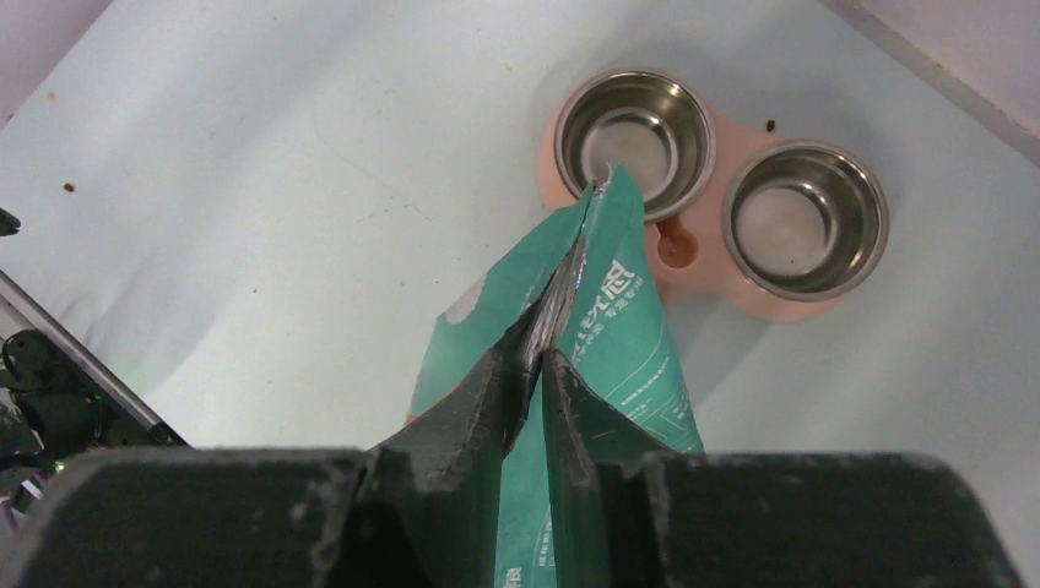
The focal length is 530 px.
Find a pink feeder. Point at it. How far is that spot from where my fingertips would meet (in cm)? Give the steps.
Where the fingertips would meet: pixel (521, 358), depth ≈ 14.9 cm
Pink feeder: pixel (687, 262), depth ≈ 43.7 cm
Ahead = object depth - fingertip depth = 43.7 - 14.9 = 28.8 cm
Right of the fingertips ≈ 13.5 cm
Down from the fingertips ≈ -4.4 cm
Total distance = √(ahead² + right² + down²) = √(28.8² + 13.5² + (-4.4)²) = 32.1 cm
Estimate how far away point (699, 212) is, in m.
0.436
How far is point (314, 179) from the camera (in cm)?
50.6
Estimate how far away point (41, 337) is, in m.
0.495
